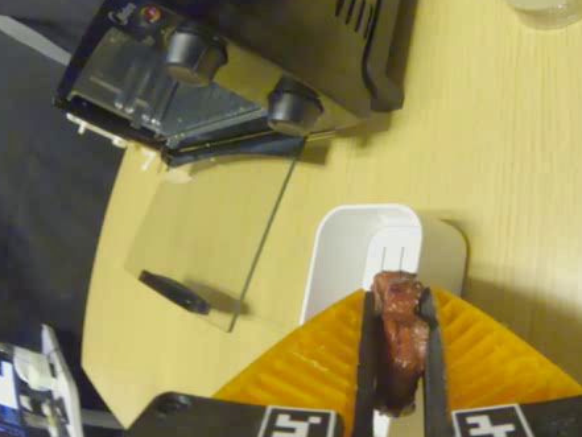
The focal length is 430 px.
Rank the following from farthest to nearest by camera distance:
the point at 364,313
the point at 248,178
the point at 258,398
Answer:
the point at 248,178 > the point at 364,313 > the point at 258,398

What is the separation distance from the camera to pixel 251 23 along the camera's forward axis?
194mm

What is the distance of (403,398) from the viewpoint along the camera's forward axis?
0.109 metres

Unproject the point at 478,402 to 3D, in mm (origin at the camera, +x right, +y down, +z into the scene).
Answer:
(38, 50, 82)

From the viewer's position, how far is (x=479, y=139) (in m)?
0.224

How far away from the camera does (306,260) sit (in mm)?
311

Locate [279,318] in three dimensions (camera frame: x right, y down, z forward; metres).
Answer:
(-0.012, 0.087, 0.318)

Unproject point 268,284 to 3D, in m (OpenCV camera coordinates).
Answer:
(-0.019, 0.061, 0.340)

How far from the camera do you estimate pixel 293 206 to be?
0.342 meters

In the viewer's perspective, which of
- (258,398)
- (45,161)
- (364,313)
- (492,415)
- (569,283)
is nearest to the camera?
(492,415)

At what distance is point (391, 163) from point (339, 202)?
5.1 cm

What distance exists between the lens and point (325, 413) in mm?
79

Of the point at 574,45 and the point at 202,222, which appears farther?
the point at 202,222

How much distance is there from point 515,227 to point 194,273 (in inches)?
12.63

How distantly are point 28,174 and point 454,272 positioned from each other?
1.164 m

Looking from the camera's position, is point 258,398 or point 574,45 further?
point 574,45

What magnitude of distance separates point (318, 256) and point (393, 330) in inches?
4.61

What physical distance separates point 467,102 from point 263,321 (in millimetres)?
239

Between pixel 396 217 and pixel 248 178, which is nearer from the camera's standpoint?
pixel 396 217

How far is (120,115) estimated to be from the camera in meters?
0.457

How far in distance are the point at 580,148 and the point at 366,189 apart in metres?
0.146

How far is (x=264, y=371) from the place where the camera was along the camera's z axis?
0.346ft

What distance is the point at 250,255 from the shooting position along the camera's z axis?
369 millimetres
